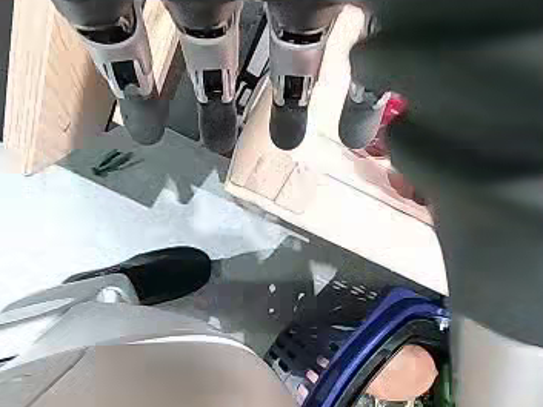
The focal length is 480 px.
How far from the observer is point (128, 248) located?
63.2 cm

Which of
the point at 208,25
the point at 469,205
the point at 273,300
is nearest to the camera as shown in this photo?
the point at 469,205

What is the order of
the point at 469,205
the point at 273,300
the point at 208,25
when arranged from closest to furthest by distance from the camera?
the point at 469,205 < the point at 208,25 < the point at 273,300

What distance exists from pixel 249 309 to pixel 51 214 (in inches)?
12.08

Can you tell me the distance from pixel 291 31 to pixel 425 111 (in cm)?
8.9

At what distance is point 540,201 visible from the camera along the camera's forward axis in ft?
0.168

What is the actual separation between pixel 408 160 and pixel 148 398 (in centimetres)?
10.0

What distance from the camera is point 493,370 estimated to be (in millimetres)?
66

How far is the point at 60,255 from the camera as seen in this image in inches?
25.60

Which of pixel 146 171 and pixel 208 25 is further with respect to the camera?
pixel 146 171

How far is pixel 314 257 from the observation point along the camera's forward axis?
0.594 m

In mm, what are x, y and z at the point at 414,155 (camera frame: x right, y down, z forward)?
(18, -6, 62)

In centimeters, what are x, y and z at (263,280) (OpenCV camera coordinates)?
(-1.0, 10.2, 62.3)

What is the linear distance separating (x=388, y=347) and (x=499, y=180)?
1.281ft

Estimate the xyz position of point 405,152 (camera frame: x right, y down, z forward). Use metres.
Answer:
(0.017, -0.006, 0.063)

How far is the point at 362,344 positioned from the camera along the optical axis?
42.3 cm

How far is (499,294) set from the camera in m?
0.060

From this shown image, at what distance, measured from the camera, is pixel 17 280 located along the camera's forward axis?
642mm

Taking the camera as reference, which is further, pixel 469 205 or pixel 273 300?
pixel 273 300

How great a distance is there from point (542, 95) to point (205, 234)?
622 mm

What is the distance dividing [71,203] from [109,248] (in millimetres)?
85

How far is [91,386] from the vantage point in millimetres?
135
